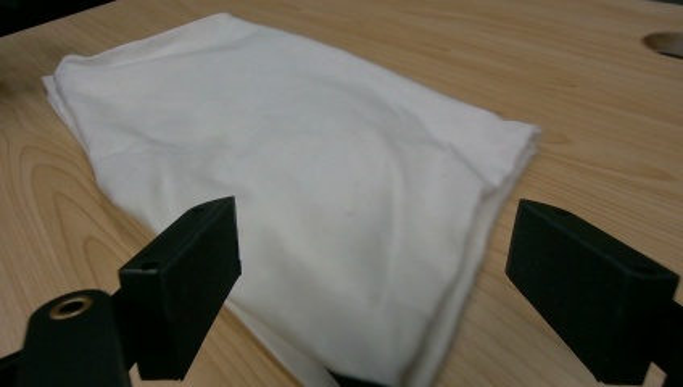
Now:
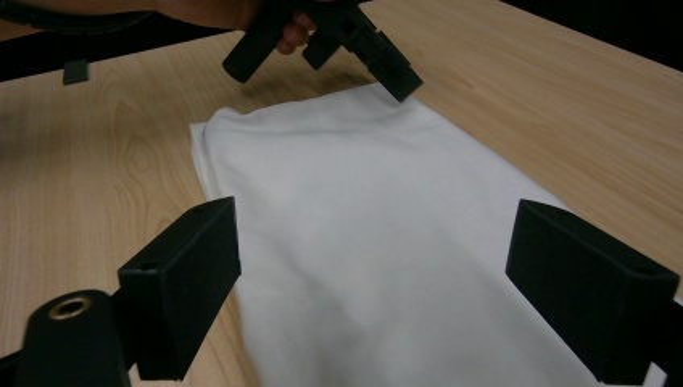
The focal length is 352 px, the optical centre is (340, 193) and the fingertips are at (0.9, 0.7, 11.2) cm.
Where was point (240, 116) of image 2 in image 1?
[87, 58]
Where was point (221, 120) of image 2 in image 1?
[68, 64]
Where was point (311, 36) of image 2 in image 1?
out of view
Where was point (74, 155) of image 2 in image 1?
out of view
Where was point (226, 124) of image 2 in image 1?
[74, 67]
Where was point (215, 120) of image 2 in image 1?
[61, 66]
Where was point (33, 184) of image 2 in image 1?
out of view
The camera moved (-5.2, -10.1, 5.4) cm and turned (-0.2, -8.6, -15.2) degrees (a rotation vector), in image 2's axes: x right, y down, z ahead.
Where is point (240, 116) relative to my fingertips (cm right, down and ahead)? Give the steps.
Match in image 1: (87, 58)
Lens distortion: small
Corrected for the turn = (87, 58) rotated by (0.2, 8.6, 15.2) degrees = (198, 17)
Disparity in y = 17 - 116 = -99 px
Pixels from centre = 17 - 193 = -176 px
Depth = (focal length * move down - pixels from centre * move ahead) / disparity = (352 * (-10.1) - (-176) * 5.4) / (-99) = (-3555.2 - (-950.4)) / (-99) = -2604.8 / (-99) = 26.3 cm
Right of the camera = (x - centre x) * depth / focal length = (240 - 340) * 26.3 / 352 = -7.5 cm
Down from the camera = (y - centre y) * depth / focal length = (116 - 193) * 26.3 / 352 = -5.8 cm
Offset = (right, down, depth) - fingertips = (-7.5, -5.8, 26.3) - (0.9, 0.7, 11.2) = (-8.4, -6.5, 15.1) cm
If I closed now, would that point be between the fingertips? no
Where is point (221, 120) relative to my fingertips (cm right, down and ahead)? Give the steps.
Match in image 1: (68, 64)
Lens distortion: small
Corrected for the turn = (68, 64) rotated by (0.2, 8.6, 15.2) degrees = (181, 19)
Disparity in y = 19 - 120 = -101 px
Pixels from centre = 19 - 193 = -174 px
Depth = (focal length * move down - pixels from centre * move ahead) / disparity = (352 * (-10.1) - (-174) * 5.4) / (-101) = (-3555.2 - (-939.6)) / (-101) = -2615.6 / (-101) = 25.9 cm
Right of the camera = (x - centre x) * depth / focal length = (221 - 340) * 25.9 / 352 = -8.8 cm
Down from the camera = (y - centre y) * depth / focal length = (120 - 193) * 25.9 / 352 = -5.4 cm
Offset = (right, down, depth) - fingertips = (-8.8, -5.4, 25.9) - (0.9, 0.7, 11.2) = (-9.7, -6.1, 14.7) cm
If I closed now, would that point be between the fingertips? no
